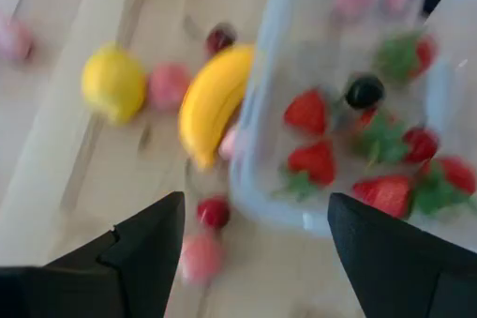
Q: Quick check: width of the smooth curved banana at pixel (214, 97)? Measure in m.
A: Looks like 0.035 m.
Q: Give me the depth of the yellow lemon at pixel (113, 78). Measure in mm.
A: The yellow lemon at pixel (113, 78) sits about 204 mm away.
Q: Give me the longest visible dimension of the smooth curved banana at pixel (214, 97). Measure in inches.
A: 3.3 in.
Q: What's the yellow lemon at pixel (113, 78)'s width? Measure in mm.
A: My estimate is 47 mm.
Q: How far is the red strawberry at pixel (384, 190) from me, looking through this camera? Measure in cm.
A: The camera is 18.5 cm from the red strawberry at pixel (384, 190).
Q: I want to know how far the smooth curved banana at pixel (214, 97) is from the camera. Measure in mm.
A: 205 mm from the camera.
